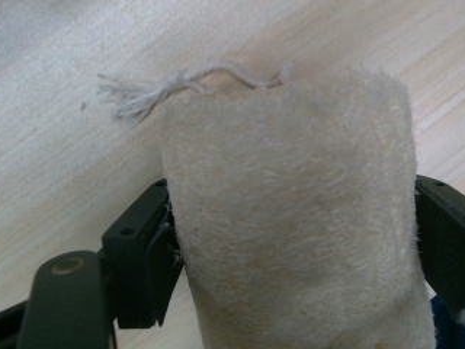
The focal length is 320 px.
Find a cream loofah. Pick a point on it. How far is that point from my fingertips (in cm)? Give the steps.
Where the fingertips would meet: pixel (292, 195), depth: about 11.4 cm
Cream loofah: pixel (289, 159), depth: about 6.5 cm
Ahead = object depth - fingertip depth = 6.5 - 11.4 = -4.9 cm
Right of the fingertips: about -0.5 cm
Down from the fingertips: about -1.1 cm
Total distance = sqrt(ahead^2 + right^2 + down^2) = sqrt((-4.9)^2 + (-0.5)^2 + (-1.1)^2) = 5.0 cm
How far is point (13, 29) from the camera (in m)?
0.085
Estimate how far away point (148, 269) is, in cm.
6.9
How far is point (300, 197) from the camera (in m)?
0.066
